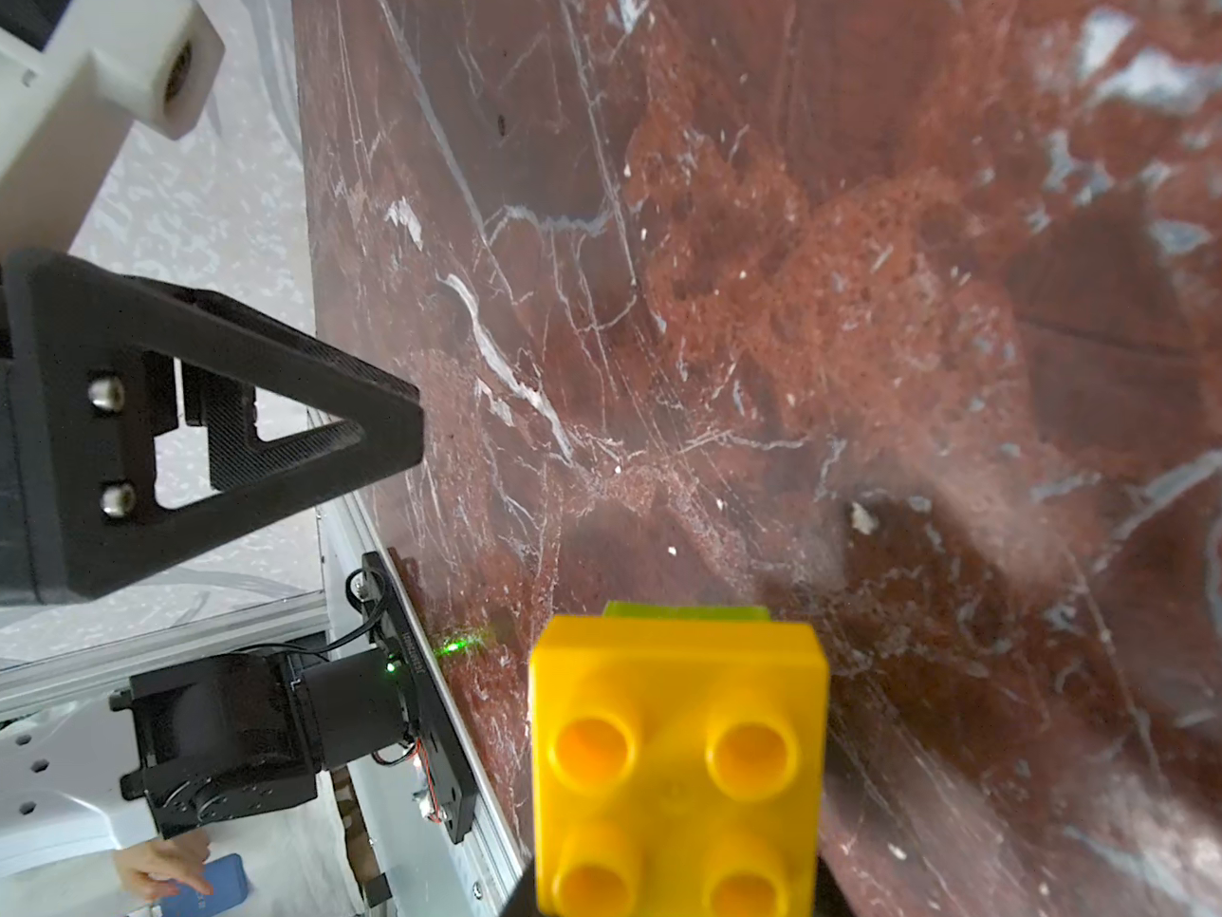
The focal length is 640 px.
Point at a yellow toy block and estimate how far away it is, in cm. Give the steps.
Location: (675, 707)
Edges: (535, 776), (821, 785)
Size in the image = √((821 − 535)² + (785 − 776)²) = 286 px
Actual size ≈ 3.4 cm
Depth = focal length × actual size / size in the image = 640 × 3.4 / 286 = 7.6 cm
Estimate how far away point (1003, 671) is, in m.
0.107
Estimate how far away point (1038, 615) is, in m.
0.101
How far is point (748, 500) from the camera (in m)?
0.149
